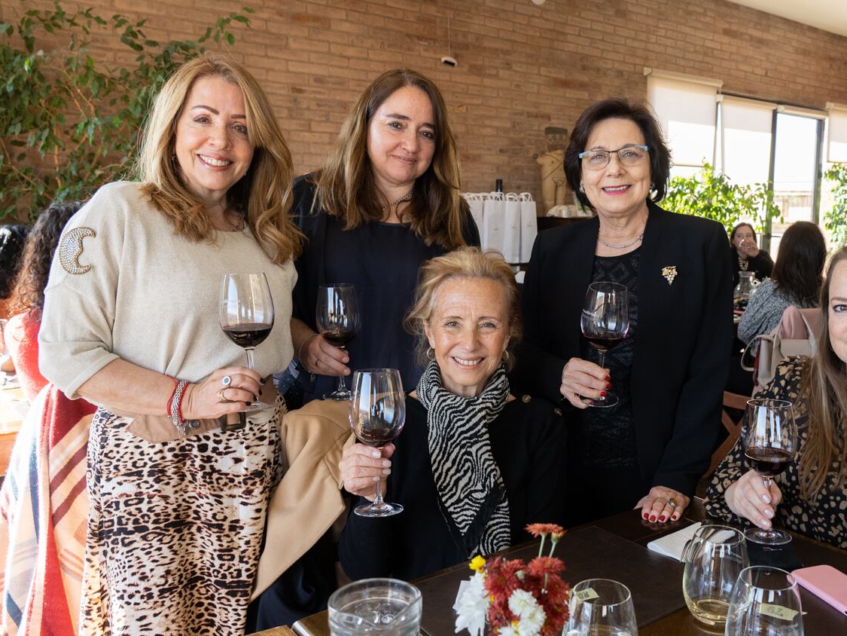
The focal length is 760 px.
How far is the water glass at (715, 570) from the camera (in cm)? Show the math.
Endpoints: (730, 527), (693, 618)
True size ~ 15.4 cm
Size in pixels = sqrt((730 - 693)**2 + (618 - 527)**2) = 98 px
Depth = focal length * true size / size in pixels = 760 * 15.4 / 98 = 119.4 cm
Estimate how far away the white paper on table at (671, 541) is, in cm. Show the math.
Endpoints: (646, 547), (701, 524)
True size ~ 11.7 cm
Size in pixels = sqrt((701 - 646)**2 + (547 - 524)**2) = 60 px
Depth = focal length * true size / size in pixels = 760 * 11.7 / 60 = 148.2 cm
